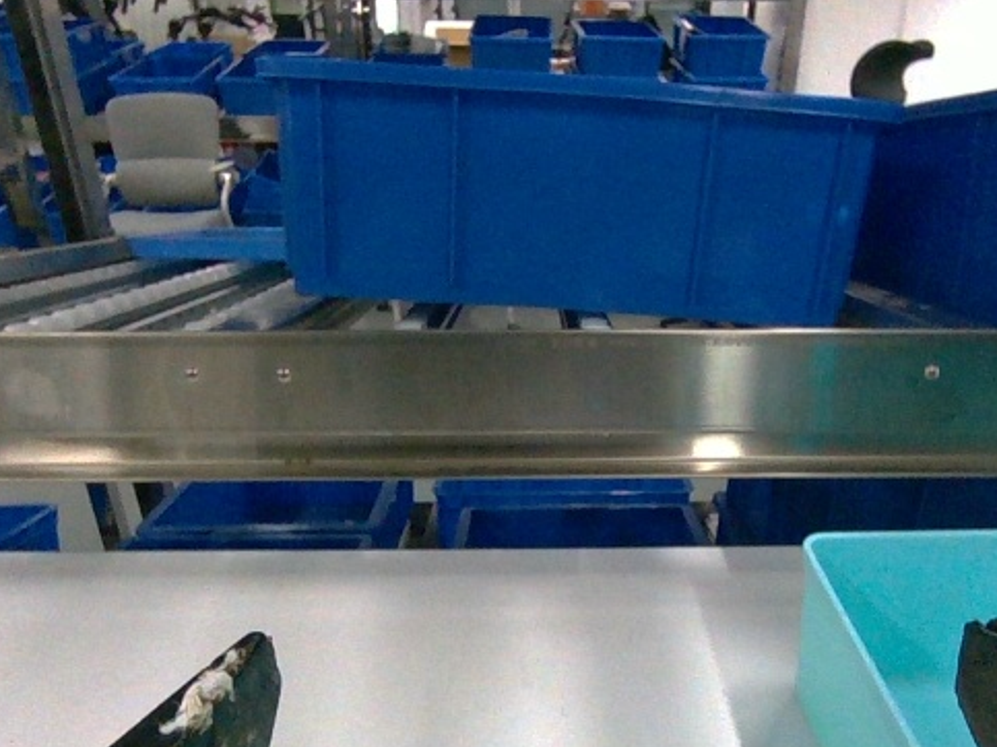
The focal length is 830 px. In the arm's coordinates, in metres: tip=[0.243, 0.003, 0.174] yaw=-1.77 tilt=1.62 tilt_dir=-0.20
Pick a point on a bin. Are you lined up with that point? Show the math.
Bin: pixel (863, 704)
Going straight down, the gripper lands: below the picture
Gap right in the picture ≈ 0.137 m
Gap up in the picture ≈ 0.199 m
Picture right, in the arm's axes = (cos(yaw), sin(yaw)) = (cos(-1.77), sin(-1.77)) = (-0.198, -0.980)
Picture up, in the arm's axes = (-sin(yaw), cos(yaw)) = (0.980, -0.198)
Move = gap right × picture right + gap up × picture up = 0.137 × (-0.198, -0.980) + 0.199 × (0.980, -0.198) = (0.168, -0.174) m
Target = tip + move = (0.243, 0.003) + (0.168, -0.174) = (0.411, -0.171) m
Distance to move = √(0.168² + (-0.174)²) = 0.242 m
Lined up (within 0.02 m)? 0.242 ≥ 0.02, so no
